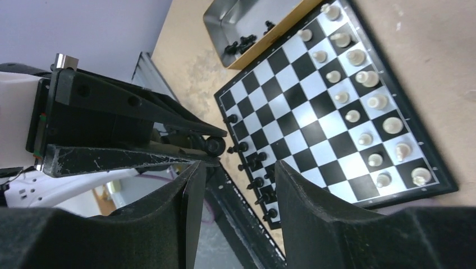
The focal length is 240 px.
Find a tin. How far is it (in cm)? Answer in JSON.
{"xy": [241, 22], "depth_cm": 43.5}
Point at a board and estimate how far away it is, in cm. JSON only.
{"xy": [306, 115], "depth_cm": 36.4}
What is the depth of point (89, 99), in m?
0.157
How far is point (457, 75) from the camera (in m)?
0.261
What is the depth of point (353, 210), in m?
0.070
